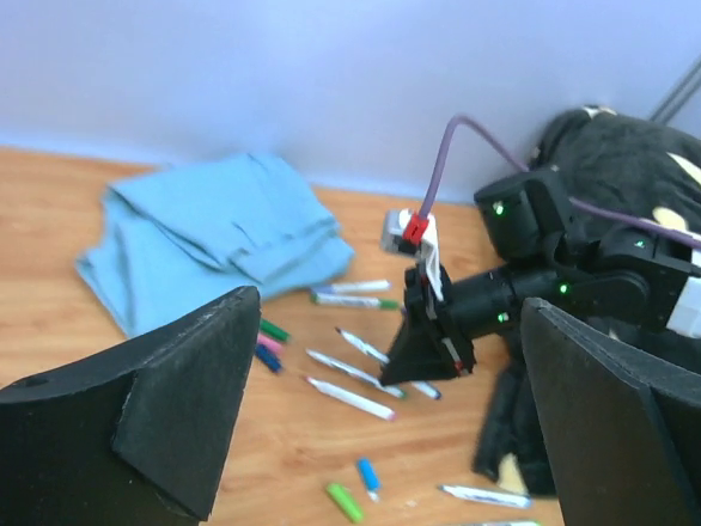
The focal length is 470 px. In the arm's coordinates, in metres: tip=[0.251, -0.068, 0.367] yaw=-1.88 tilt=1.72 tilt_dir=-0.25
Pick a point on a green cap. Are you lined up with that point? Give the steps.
Green cap: pixel (339, 493)
Going straight down, the gripper lands: below the image
Offset right in the image ≈ 0.086 m
Offset up in the image ≈ 0.078 m
Image right, in the arm's axes = (cos(yaw), sin(yaw)) = (cos(-1.88), sin(-1.88)) = (-0.304, -0.953)
Image up, in the arm's axes = (-sin(yaw), cos(yaw)) = (0.953, -0.304)
Move = offset right × image right + offset up × image up = 0.086 × (-0.304, -0.953) + 0.078 × (0.953, -0.304) = (0.048, -0.106) m
Target = tip + move = (0.251, -0.068) + (0.048, -0.106) = (0.299, -0.174) m
Distance to move = √(0.048² + (-0.106)²) = 0.116 m
Lined up (within 0.02 m)? 0.116 ≥ 0.02, so no
